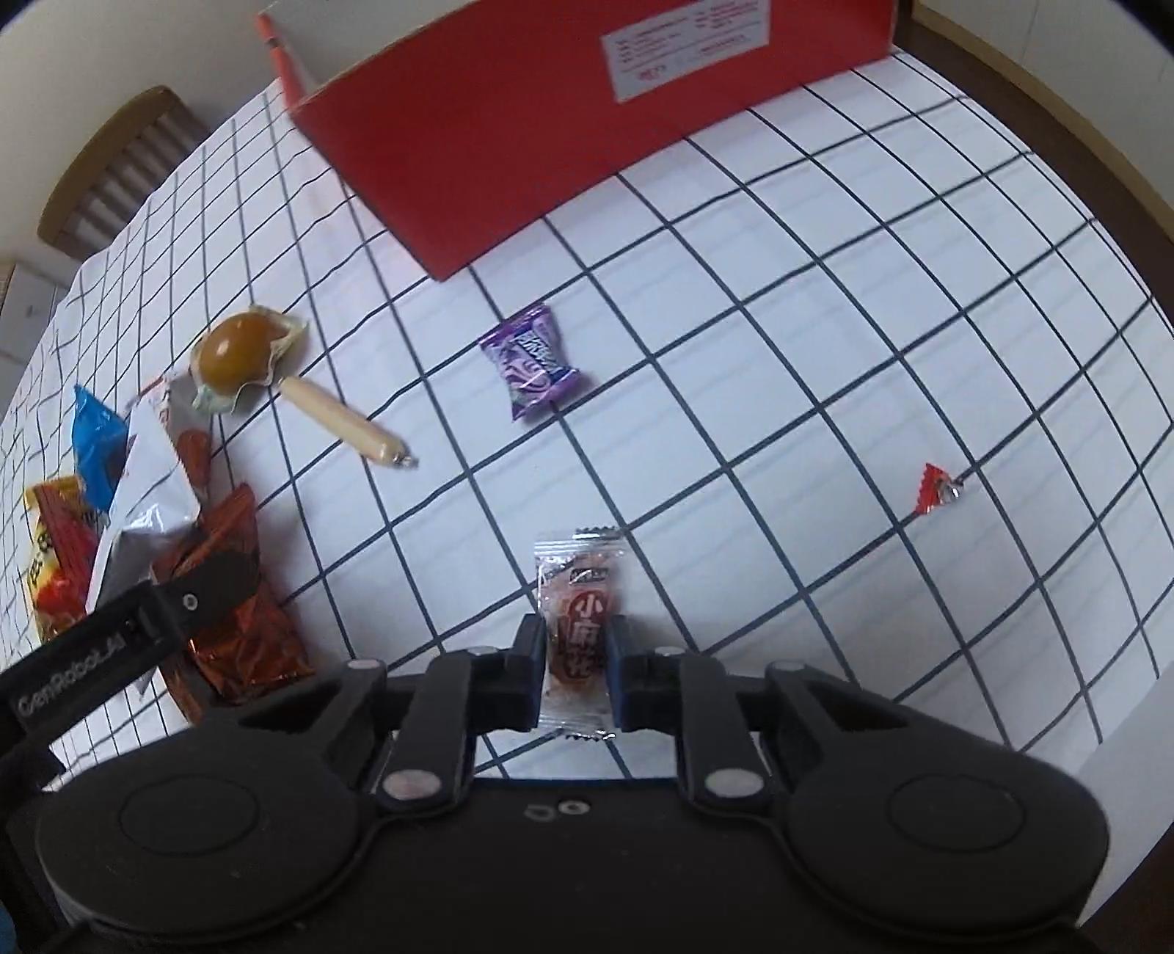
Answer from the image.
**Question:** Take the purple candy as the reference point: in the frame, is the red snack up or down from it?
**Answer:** Down

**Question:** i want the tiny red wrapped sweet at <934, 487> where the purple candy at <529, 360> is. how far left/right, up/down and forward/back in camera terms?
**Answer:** Left 13.3 cm / up 4.4 cm / forward 3.5 cm

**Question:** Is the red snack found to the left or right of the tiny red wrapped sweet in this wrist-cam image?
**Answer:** Left

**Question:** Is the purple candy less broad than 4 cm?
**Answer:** Yes

